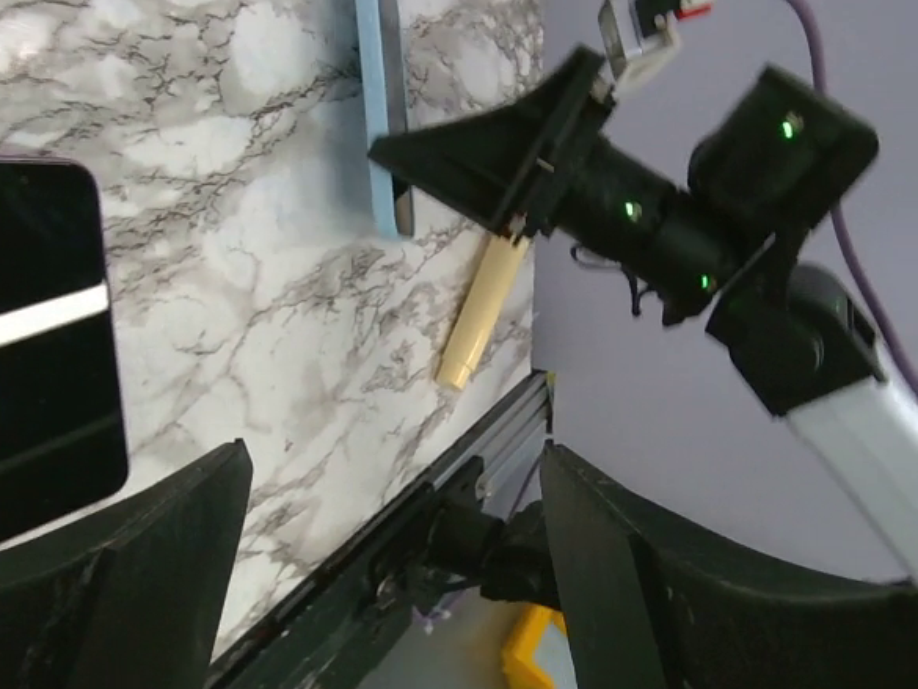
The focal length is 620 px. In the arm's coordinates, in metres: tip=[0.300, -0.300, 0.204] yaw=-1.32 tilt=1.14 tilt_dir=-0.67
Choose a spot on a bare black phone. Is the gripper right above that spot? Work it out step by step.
Bare black phone: at (13, 314)
Where the gripper would land: (9, 367)
Offset right in the image ≈ 0.005 m
Offset up in the image ≈ 0.019 m
Image right, in the arm's axes = (cos(yaw), sin(yaw)) = (cos(-1.32), sin(-1.32)) = (0.248, -0.969)
Image up, in the arm's axes = (-sin(yaw), cos(yaw)) = (0.969, 0.248)
Move = offset right × image right + offset up × image up = 0.005 × (0.248, -0.969) + 0.019 × (0.969, 0.248) = (0.020, 0.000) m
Goal = tip + move = (0.300, -0.300) + (0.020, 0.000) = (0.320, -0.300) m
Distance to move = √(0.020² + 0.000²) = 0.02000 m
Lined up (within 0.02 m)? 0.02000 ≥ 0.02, so no
